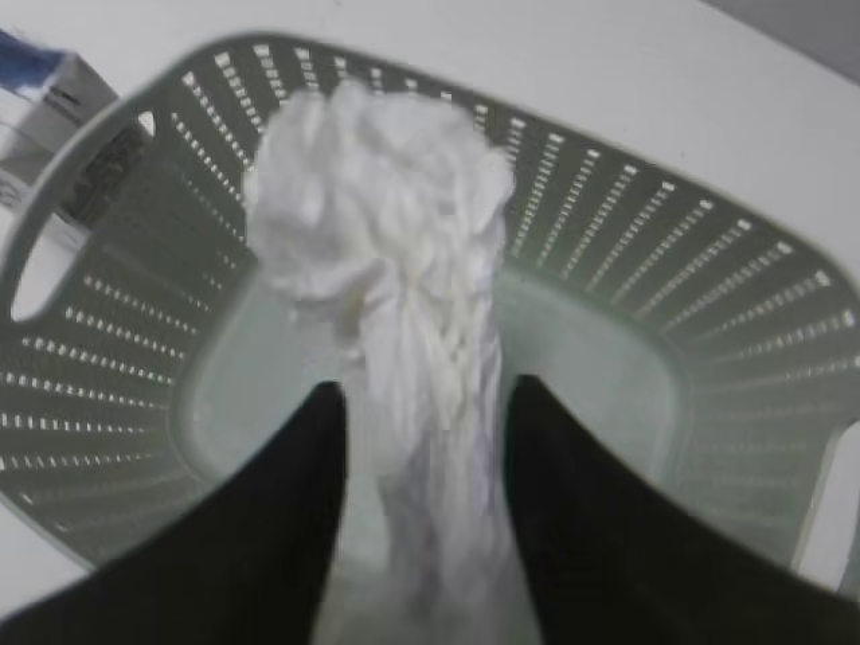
Would the basket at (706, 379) remain out ahead of the end effector after it moves 6 inches forward?
[A] No
[B] Yes
-> [A]
Does the ray from the fingers go within 1.9 inches of the basket?
[A] Yes
[B] No
-> [B]
